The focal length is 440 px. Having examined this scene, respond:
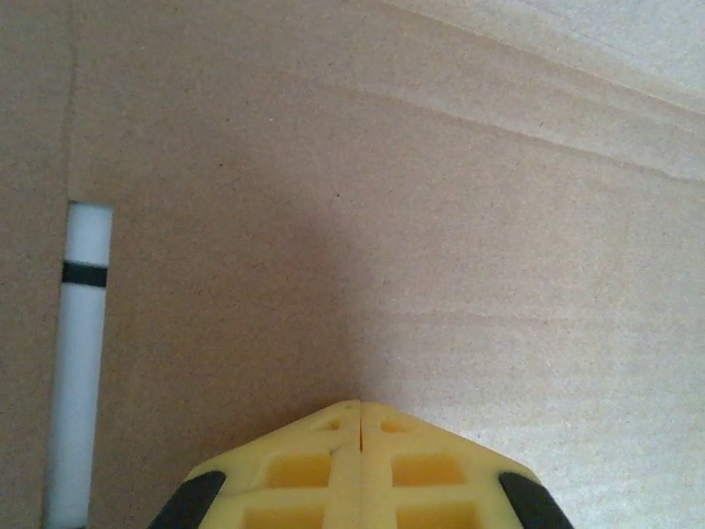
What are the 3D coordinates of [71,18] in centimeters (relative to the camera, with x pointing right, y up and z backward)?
(-4.6, 4.1, -7.2)

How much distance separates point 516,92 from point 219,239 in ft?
0.262

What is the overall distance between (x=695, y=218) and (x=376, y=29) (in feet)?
0.391

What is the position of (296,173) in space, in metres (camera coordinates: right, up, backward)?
(-0.011, 0.019, -0.088)

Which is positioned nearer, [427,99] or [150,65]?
[150,65]

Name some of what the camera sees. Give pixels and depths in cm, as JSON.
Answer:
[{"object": "narrow slit", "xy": [86, 331], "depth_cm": 7.6}, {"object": "cardboard", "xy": [386, 220], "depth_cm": 9.6}]

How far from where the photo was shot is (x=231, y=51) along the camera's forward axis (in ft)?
0.268

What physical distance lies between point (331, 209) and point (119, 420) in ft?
0.186

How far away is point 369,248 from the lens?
9.5cm

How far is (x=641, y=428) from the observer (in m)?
0.135

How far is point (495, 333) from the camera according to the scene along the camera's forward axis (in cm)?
11.0

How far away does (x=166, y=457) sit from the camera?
0.083 meters

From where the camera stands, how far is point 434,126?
9.9 centimetres

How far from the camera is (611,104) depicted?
12.0 cm

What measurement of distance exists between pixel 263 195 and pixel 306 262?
16 millimetres

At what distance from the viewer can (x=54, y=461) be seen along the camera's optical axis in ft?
0.249

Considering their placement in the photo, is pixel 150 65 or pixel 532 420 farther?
pixel 532 420
